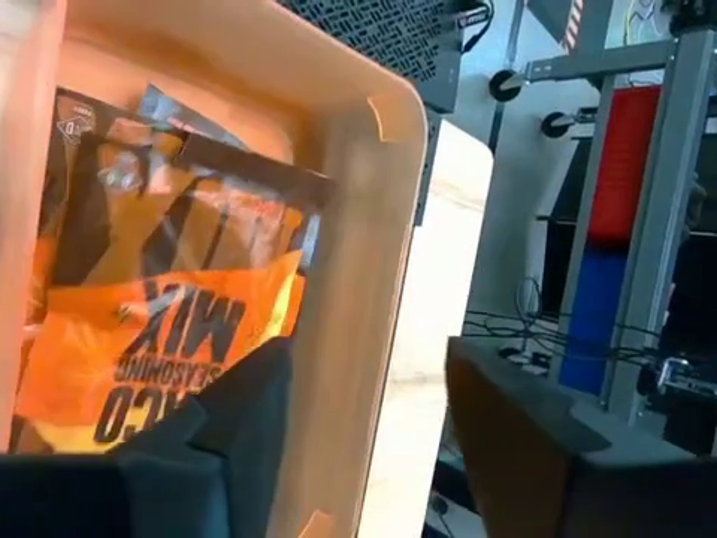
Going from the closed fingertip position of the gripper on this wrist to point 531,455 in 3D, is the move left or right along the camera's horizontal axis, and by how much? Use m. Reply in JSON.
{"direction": "right", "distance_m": 0.023}

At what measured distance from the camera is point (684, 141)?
5.153ft

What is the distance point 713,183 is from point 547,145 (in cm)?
68.7

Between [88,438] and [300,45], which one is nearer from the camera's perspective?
[88,438]

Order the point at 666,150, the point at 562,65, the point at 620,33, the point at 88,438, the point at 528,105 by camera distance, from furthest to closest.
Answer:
the point at 620,33, the point at 528,105, the point at 562,65, the point at 666,150, the point at 88,438

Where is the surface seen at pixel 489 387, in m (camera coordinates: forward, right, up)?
(0.085, 0.022, -0.020)

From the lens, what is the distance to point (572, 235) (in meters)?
2.312

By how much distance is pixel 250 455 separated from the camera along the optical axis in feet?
0.224

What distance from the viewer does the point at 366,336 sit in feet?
0.638

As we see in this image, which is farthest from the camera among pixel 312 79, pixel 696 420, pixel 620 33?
pixel 620 33

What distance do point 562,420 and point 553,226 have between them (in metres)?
2.539

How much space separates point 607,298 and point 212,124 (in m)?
1.773

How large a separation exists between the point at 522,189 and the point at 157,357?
2.282 meters

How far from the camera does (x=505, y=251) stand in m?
2.209

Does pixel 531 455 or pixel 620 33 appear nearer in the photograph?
pixel 531 455

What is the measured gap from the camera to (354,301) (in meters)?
0.197

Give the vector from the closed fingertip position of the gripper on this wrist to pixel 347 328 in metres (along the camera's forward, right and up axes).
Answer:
(0.088, -0.007, -0.005)

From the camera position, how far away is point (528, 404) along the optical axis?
0.075m

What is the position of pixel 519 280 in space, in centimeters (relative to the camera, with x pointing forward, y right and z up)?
(235.9, 75.5, -5.4)

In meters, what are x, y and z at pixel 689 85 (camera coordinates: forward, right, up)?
(1.558, 1.011, 0.562)

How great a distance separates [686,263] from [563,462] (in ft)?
7.017

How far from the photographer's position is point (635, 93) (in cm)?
170.0

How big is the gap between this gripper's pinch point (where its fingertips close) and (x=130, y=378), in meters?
0.068

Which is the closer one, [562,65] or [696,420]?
[696,420]

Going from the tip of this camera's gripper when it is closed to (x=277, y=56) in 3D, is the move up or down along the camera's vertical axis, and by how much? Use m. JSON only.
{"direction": "up", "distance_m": 0.087}

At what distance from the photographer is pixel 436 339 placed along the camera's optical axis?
1.122ft

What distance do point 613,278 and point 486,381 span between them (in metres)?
1.823
